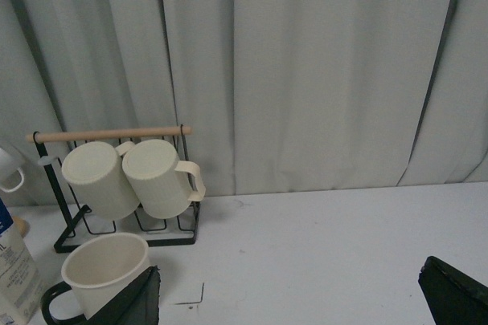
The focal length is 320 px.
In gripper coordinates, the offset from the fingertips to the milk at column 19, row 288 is 11 in to the left, 9 in down and 8 in forward.
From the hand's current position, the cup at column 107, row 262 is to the left.
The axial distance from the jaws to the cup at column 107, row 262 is 9 in.
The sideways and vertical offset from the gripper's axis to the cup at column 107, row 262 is 8 in to the left and 8 in down.
